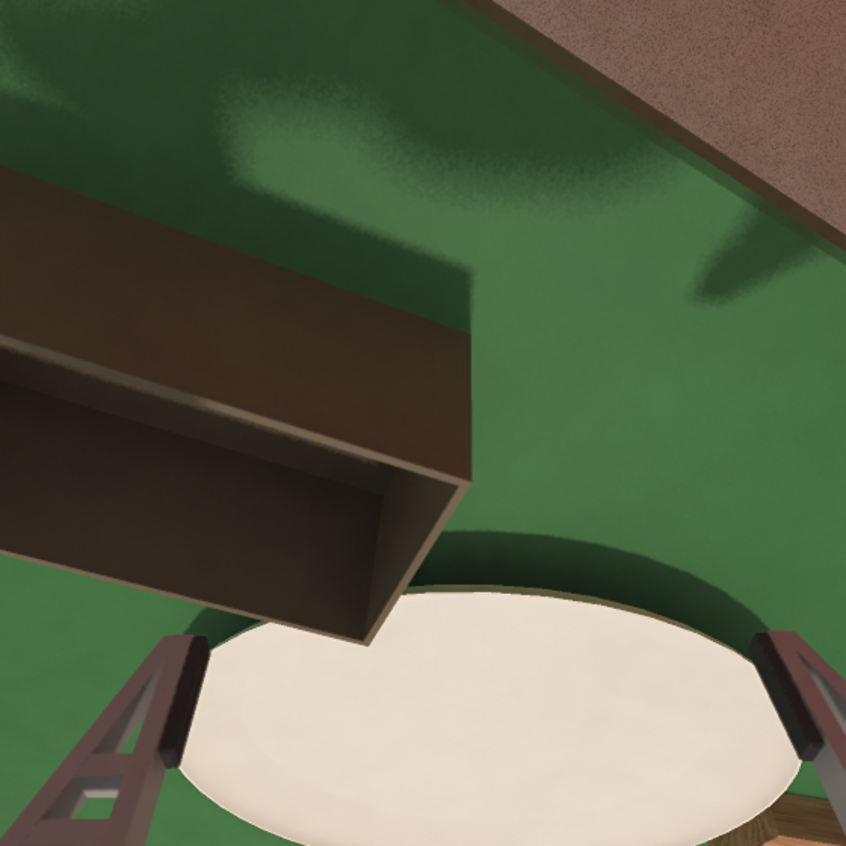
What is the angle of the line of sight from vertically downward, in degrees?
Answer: Roughly 40 degrees.
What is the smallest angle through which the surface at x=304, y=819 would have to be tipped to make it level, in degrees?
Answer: Roughly 33 degrees.
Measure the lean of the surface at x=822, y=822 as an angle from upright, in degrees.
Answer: Roughly 0 degrees.
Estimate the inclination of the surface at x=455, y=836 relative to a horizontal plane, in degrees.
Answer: Roughly 25 degrees.
